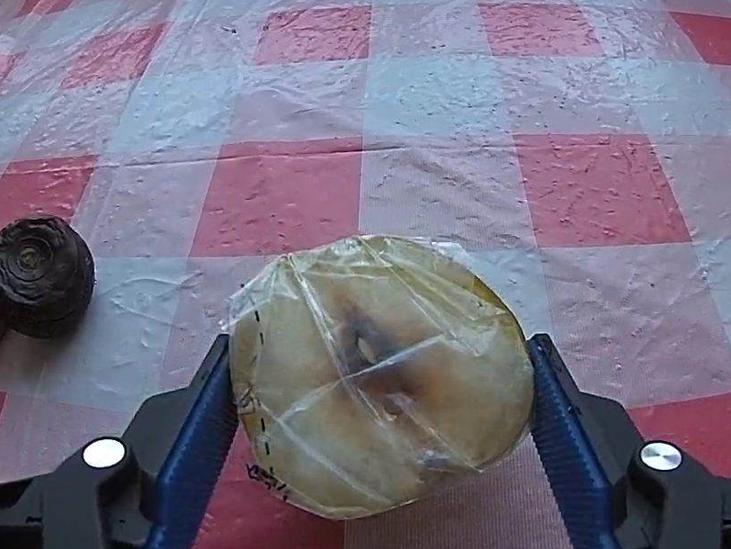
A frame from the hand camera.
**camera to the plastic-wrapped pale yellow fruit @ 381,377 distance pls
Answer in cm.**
It's about 10.4 cm away.

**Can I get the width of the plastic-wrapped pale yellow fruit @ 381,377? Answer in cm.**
Approximately 5.9 cm.

